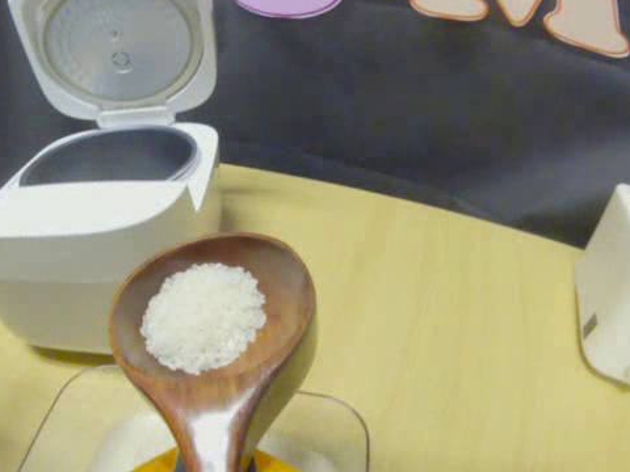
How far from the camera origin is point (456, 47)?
1.876 ft

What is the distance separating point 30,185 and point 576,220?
2.672 feet

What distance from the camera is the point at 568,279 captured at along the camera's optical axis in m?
0.52

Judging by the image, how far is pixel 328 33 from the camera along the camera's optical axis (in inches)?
25.38

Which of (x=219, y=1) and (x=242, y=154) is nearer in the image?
(x=219, y=1)

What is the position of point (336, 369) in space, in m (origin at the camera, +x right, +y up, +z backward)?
(0.024, -0.137, -0.371)

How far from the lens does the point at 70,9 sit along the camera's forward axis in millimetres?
348

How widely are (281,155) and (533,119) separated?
0.51 meters

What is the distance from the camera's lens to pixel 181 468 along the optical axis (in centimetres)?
10.1

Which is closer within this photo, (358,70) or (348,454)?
(348,454)

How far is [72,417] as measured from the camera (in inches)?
11.54

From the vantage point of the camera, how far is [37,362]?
34.2cm

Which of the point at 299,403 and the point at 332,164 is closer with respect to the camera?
the point at 299,403

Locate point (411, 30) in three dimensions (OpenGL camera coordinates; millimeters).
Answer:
(172, 369, -584)

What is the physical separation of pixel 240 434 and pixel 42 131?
0.87 meters

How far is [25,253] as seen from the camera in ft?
0.82

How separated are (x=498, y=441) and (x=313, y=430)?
172 mm
